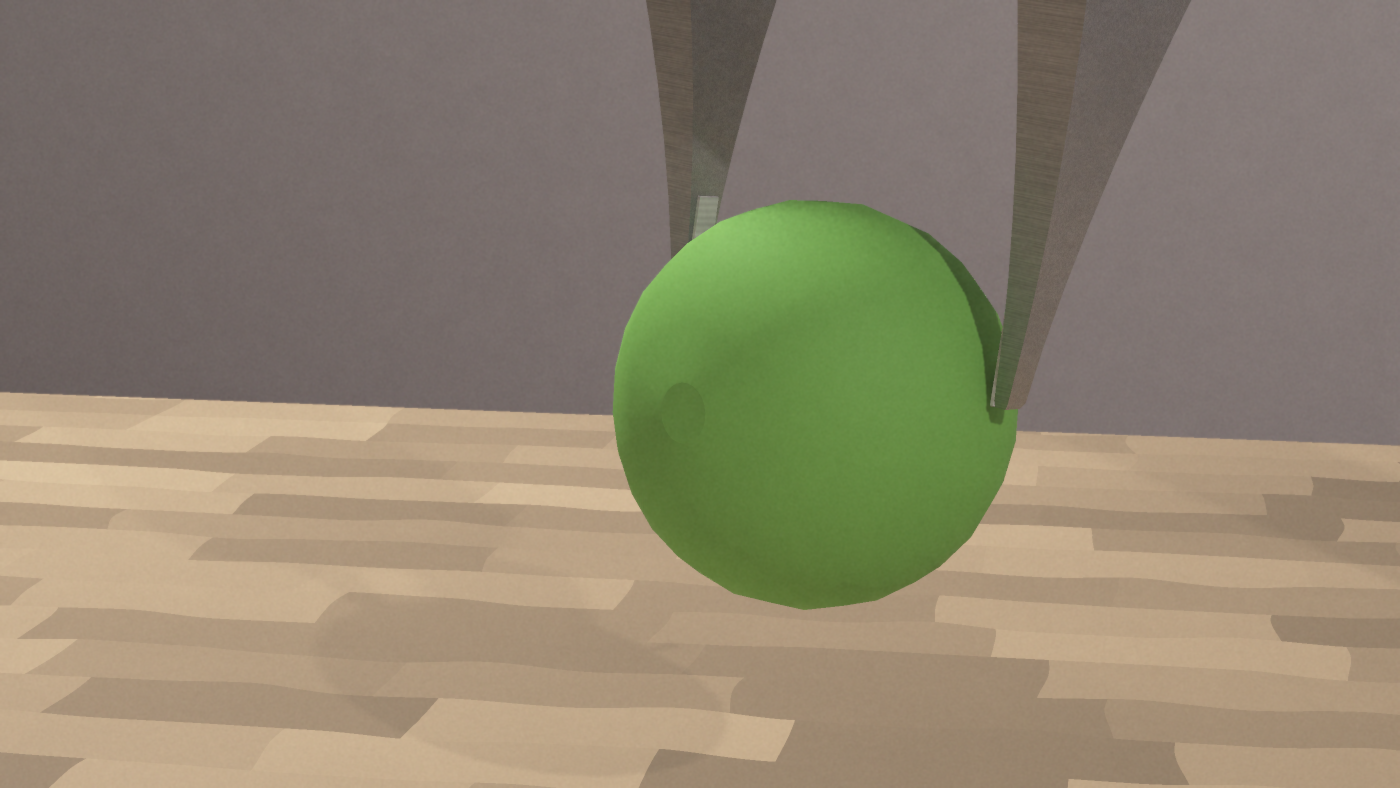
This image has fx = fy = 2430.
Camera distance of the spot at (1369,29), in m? 2.85
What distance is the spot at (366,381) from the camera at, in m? 3.56
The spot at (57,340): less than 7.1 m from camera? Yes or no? Yes
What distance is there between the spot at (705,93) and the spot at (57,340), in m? 3.48
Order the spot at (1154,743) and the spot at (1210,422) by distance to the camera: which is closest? spot at (1154,743)
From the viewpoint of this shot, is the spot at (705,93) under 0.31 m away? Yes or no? No
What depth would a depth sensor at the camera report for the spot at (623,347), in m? 0.45
